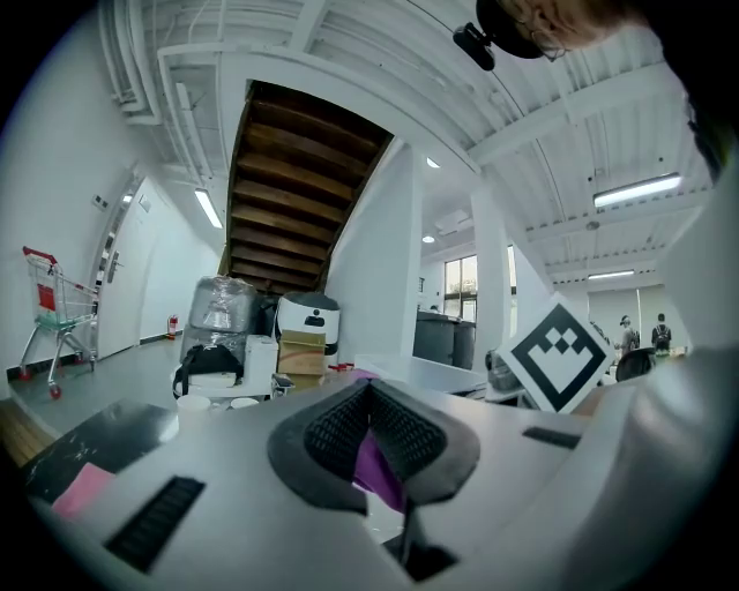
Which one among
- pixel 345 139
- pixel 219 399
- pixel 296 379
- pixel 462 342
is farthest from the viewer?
pixel 462 342

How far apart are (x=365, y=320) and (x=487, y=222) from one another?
4.780 feet

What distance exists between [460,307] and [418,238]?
6929 millimetres

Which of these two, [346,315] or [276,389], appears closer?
[276,389]

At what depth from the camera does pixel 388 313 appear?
1081mm

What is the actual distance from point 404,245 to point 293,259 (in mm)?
1656

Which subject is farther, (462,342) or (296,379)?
(462,342)

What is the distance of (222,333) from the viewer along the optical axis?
3.481ft

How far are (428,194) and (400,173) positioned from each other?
4711 millimetres

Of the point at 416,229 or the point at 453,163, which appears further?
the point at 453,163

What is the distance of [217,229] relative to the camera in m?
3.03

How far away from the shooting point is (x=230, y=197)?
50.70 inches

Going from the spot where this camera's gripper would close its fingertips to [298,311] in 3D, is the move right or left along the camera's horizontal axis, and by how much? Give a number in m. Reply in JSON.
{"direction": "left", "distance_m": 0.560}

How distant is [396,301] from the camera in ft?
3.37

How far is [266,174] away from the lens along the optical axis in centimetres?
130.3

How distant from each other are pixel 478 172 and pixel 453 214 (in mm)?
5352

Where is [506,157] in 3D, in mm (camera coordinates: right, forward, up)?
(1398, 1202, 1385)

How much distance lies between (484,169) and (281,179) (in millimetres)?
2037

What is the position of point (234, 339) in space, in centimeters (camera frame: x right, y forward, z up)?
(-101.8, 112.0, -35.2)

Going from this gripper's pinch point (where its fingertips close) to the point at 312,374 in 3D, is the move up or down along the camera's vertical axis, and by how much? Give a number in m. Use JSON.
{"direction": "down", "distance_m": 0.508}

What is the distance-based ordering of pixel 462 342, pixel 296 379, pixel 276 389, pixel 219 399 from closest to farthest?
pixel 276 389, pixel 219 399, pixel 296 379, pixel 462 342

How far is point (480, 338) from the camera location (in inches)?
50.98

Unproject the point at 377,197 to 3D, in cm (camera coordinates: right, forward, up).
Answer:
(8.8, 158.0, 94.8)

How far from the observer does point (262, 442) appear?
0.157ft

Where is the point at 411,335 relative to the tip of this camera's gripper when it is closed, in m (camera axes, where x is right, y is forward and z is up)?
(0.239, 0.846, -0.181)

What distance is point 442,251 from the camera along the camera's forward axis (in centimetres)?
758.7

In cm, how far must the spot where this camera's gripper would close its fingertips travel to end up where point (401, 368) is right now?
57.7
